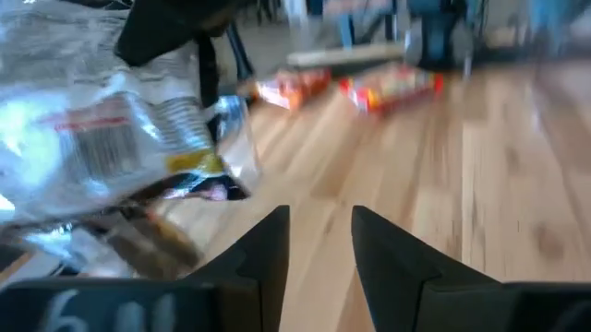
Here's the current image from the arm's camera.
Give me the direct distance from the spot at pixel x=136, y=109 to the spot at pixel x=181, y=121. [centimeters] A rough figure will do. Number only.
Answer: 2
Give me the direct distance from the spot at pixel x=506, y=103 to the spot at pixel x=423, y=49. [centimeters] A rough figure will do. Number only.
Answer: 21
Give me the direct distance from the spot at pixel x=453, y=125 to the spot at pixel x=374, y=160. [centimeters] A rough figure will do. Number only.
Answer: 13
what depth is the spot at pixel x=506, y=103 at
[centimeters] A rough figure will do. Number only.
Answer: 43
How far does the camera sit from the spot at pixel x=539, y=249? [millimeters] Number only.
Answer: 249
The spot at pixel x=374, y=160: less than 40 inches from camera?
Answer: Yes
